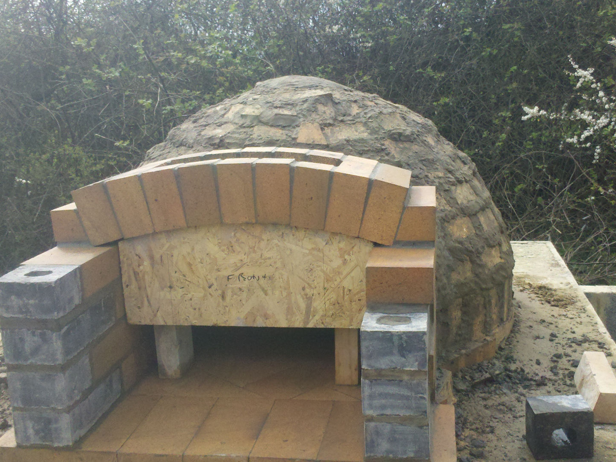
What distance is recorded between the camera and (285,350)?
318cm

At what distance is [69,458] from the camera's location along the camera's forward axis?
238cm

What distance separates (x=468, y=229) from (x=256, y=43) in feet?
17.2

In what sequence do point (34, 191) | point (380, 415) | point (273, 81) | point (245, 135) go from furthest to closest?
point (34, 191) → point (273, 81) → point (245, 135) → point (380, 415)

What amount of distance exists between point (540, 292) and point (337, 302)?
248 centimetres

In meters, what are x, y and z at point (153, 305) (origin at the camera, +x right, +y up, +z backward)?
(-0.68, -0.33, -2.66)

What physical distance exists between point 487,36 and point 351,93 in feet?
14.6

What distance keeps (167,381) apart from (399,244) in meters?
1.35

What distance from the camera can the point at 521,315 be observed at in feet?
12.9

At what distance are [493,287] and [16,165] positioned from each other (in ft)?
20.1

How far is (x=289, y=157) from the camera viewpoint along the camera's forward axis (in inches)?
105

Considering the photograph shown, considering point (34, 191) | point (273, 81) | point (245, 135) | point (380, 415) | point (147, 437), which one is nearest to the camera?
point (380, 415)

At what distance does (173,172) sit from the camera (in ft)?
8.08

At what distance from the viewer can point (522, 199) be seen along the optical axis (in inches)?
290

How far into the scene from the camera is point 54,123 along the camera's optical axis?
24.8ft

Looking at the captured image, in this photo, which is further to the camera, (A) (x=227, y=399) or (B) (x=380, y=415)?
(A) (x=227, y=399)

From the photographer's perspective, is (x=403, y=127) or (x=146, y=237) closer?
(x=146, y=237)

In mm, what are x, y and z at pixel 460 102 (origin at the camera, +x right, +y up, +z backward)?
(1973, 1656, -7520)

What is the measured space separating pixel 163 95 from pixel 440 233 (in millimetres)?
5255

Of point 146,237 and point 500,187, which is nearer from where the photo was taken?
point 146,237

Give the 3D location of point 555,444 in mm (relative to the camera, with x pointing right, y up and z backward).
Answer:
(1044, -898, -2424)

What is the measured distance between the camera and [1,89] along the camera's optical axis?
7.35 metres

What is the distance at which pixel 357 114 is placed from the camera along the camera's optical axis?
11.7ft
